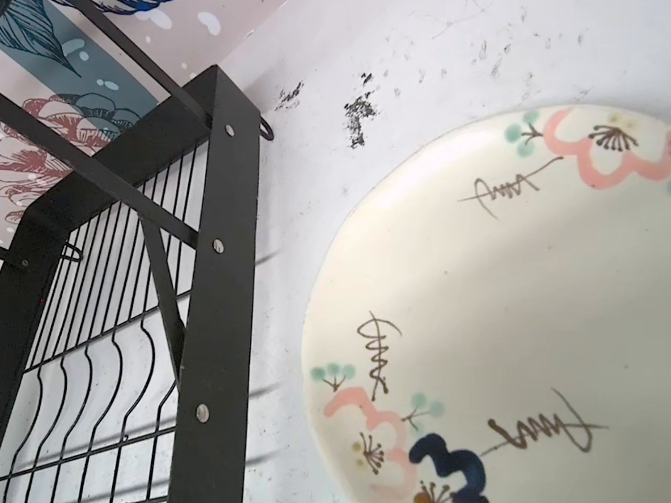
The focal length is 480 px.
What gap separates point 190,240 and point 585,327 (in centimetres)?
20.0

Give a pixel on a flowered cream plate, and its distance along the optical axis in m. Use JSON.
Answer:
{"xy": [559, 344], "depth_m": 0.200}

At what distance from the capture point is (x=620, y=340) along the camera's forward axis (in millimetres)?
189

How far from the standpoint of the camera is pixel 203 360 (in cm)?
23.9

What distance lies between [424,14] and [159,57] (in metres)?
0.339

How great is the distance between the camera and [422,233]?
25.9 centimetres

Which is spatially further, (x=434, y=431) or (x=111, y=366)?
(x=111, y=366)

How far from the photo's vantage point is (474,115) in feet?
0.953

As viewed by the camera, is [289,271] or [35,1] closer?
[289,271]

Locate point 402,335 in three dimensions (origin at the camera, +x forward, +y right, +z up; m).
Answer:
(0.241, 0.032, -0.039)

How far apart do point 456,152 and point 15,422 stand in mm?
413

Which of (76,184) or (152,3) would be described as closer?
(76,184)

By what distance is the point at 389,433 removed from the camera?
220mm

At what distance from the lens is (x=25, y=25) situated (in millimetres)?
504

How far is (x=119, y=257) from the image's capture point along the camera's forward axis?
41.9cm

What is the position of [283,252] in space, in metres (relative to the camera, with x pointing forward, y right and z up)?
(0.333, -0.037, -0.001)

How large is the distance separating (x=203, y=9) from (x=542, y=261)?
466 millimetres

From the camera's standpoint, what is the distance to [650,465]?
165 millimetres
